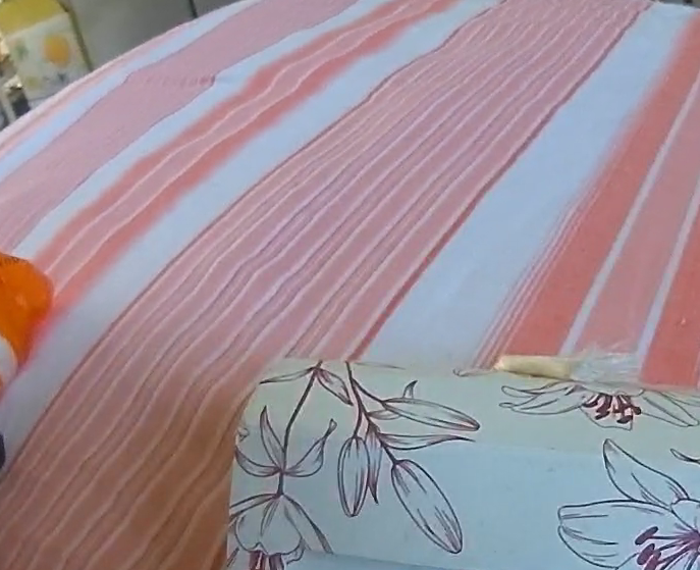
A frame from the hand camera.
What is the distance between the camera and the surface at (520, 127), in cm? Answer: 21.8 centimeters
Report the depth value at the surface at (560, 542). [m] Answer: 0.078 meters
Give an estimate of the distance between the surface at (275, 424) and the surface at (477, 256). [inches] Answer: 3.6 inches
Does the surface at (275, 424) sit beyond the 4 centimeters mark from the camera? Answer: yes
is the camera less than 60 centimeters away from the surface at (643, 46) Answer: yes
